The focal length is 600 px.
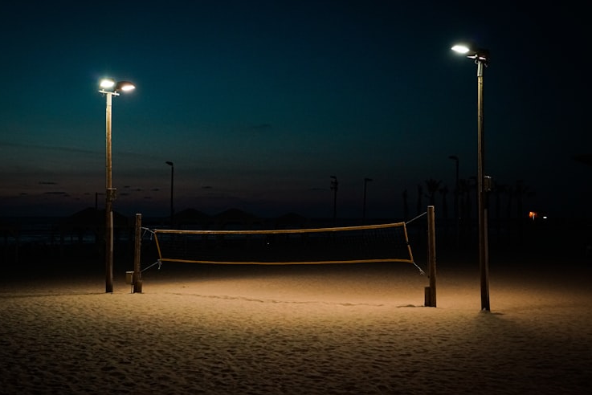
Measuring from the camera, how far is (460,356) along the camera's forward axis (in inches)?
309

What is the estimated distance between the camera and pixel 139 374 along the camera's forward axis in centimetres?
696

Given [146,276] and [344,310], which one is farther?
[146,276]

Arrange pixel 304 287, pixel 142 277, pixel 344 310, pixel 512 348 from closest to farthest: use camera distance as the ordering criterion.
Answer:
1. pixel 512 348
2. pixel 344 310
3. pixel 304 287
4. pixel 142 277

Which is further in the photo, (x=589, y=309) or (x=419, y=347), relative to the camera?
(x=589, y=309)

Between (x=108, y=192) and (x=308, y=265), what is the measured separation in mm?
13268

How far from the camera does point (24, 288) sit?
16789mm

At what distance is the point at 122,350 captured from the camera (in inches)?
327

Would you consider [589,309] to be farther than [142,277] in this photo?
No

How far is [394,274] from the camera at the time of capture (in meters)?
20.9

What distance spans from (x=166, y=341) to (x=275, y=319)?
2658mm

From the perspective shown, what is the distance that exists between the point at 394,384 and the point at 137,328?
510 cm

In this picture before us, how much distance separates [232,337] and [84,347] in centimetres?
219

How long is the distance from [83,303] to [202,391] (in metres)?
7.80

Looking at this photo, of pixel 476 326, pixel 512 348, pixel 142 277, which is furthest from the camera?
pixel 142 277

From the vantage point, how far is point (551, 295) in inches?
585

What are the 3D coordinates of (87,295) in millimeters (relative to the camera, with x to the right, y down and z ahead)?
(-5238, 2454, 14899)

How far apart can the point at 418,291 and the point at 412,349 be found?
8.03 meters

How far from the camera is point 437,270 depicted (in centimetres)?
2273

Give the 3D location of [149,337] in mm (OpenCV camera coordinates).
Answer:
(-2282, 2179, 9255)

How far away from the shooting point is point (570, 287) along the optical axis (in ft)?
54.7

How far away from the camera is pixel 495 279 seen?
19.1 meters

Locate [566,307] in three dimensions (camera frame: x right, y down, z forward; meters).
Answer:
(5.53, 2.25, 12.58)
